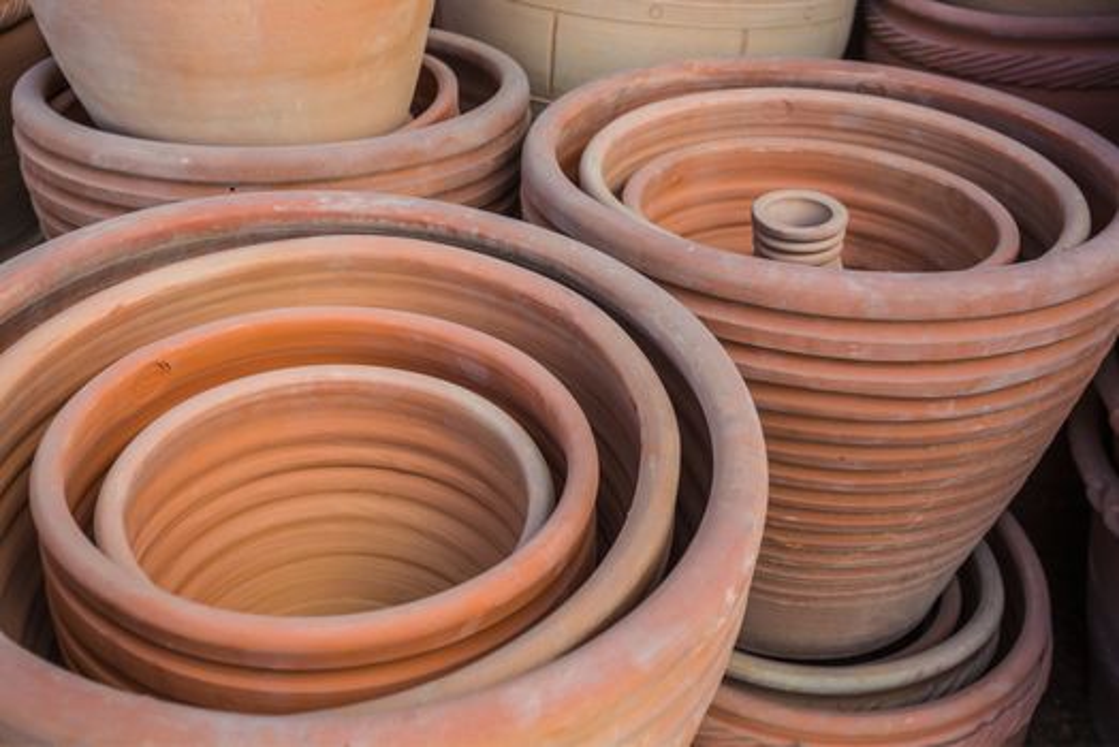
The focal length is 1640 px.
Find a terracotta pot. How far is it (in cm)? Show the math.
Pixel: (180, 173)
Edge pixels: (22, 165), (522, 135)
Size in pixels = √((522 − 22)² + (165 − 135)²) = 501 px
Physical size ≈ 42.0 cm
Distance from the camera = focal length × physical size ÷ size in pixels = 1640 × 42.0 ÷ 501 = 137.5 cm
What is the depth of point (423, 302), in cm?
120.9
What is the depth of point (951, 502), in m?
1.341
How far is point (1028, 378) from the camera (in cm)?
124.0
